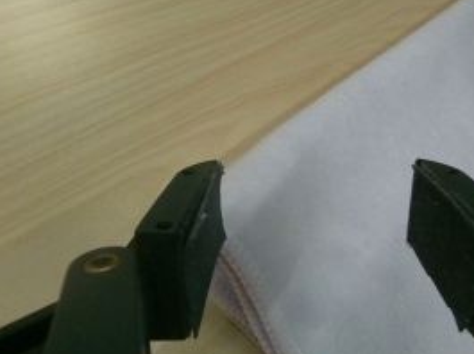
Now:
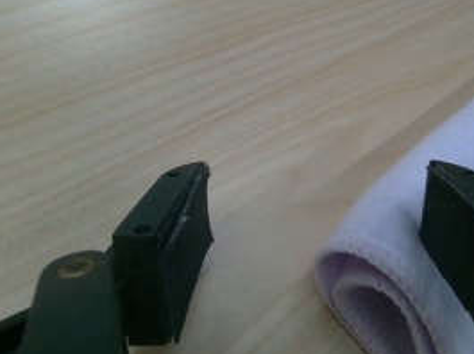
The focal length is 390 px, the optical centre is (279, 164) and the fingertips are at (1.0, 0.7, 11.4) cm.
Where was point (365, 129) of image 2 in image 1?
[231, 129]
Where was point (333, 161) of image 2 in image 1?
[199, 158]
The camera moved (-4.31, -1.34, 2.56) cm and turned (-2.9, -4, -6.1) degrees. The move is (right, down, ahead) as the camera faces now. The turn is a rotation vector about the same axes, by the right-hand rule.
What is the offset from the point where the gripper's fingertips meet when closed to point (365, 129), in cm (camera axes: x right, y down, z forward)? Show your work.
Same point in image 1: (231, 129)
Lens distortion: small
Corrected for the turn = (231, 129) rotated by (2.9, 4, 6.1) degrees = (263, 106)
Parallax in x = 263 − 365 = -102 px
Pixels from centre = 263 − 279 = -16 px
Depth = (focal length × move right − pixels from centre × move ahead) / parallax = (390 × (-4.31) − (-16) × 2.56) / (-102) = (-1680.9 − (-40.96)) / (-102) = -1639.94 / (-102) = 16.1 cm
Right of the camera = (x − centre x) × depth / focal length = (365 − 279) × 16.1 / 390 = 3.6 cm
Down from the camera = (y − centre y) × depth / focal length = (129 − 164) × 16.1 / 390 = -1.4 cm
Offset = (right, down, depth) − fingertips = (3.6, -1.4, 16.1) − (1.0, 0.7, 11.4) = (2.6, -2.1, 4.7) cm
Between the fingers? no
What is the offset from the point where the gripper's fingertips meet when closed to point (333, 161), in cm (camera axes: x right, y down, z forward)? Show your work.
Same point in image 1: (199, 158)
Lens distortion: small
Corrected for the turn = (199, 158) rotated by (2.9, 4, 6.1) degrees = (229, 131)
Parallax in x = 229 − 333 = -104 px
Pixels from centre = 229 − 279 = -50 px
Depth = (focal length × move right − pixels from centre × move ahead) / parallax = (390 × (-4.31) − (-50) × 2.56) / (-104) = (-1680.9 − (-128)) / (-104) = -1552.9 / (-104) = 14.9 cm
Right of the camera = (x − centre x) × depth / focal length = (333 − 279) × 14.9 / 390 = 2.1 cm
Down from the camera = (y − centre y) × depth / focal length = (161 − 164) × 14.9 / 390 = -0.1 cm
Offset = (right, down, depth) − fingertips = (2.1, -0.1, 14.9) − (1.0, 0.7, 11.4) = (1.1, -0.8, 3.5) cm
Between the fingers? no
